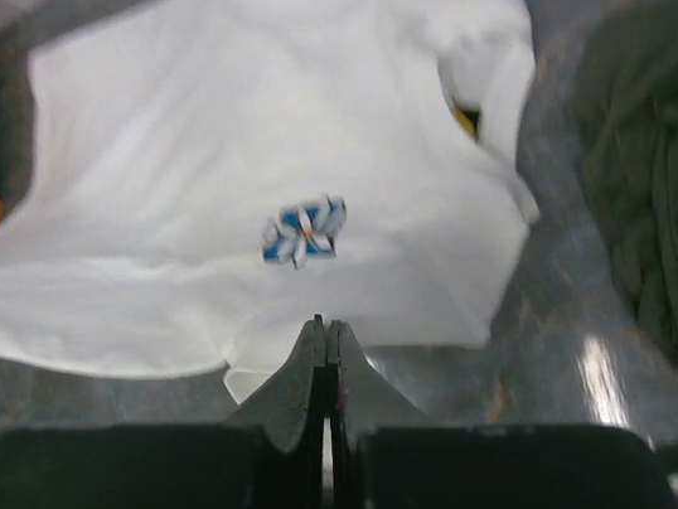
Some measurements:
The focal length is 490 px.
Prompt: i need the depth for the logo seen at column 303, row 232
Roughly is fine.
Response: 47 cm.

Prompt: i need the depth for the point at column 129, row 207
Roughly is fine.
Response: 57 cm.

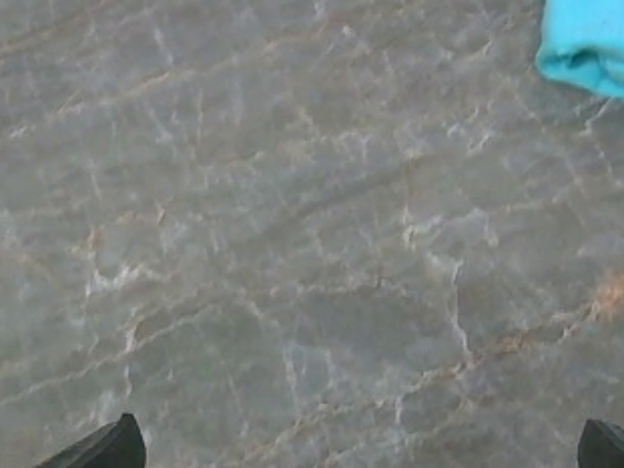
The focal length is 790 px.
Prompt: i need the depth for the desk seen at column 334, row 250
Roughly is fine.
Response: 33 cm.

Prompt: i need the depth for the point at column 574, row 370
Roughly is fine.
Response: 29 cm.

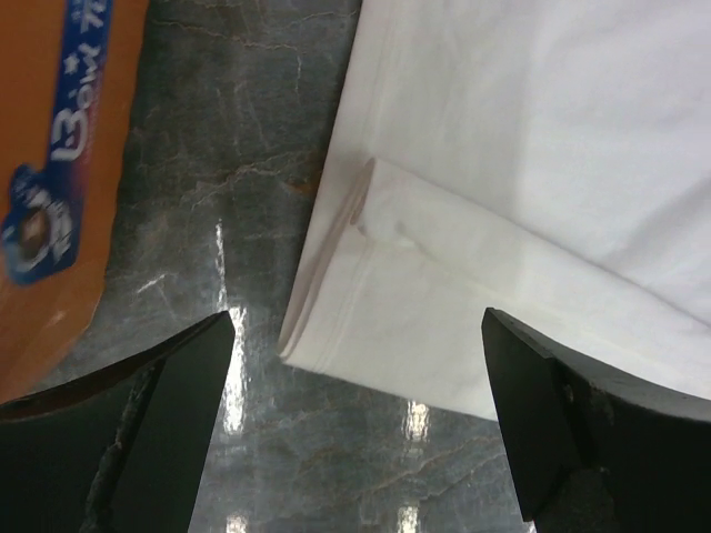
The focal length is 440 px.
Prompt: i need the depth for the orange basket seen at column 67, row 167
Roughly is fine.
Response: 13 cm.

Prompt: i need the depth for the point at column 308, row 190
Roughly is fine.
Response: 21 cm.

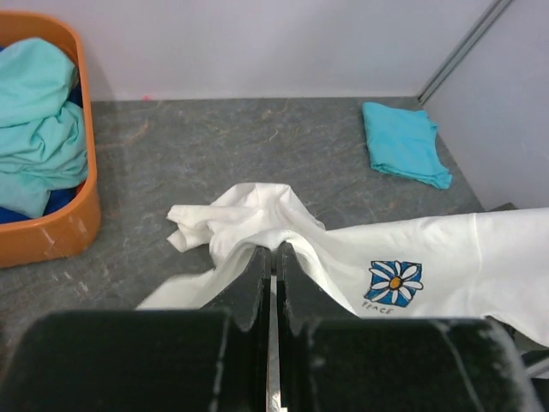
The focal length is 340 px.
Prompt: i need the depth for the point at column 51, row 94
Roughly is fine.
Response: 51 cm.

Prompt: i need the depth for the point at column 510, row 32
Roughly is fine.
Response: 77 cm.

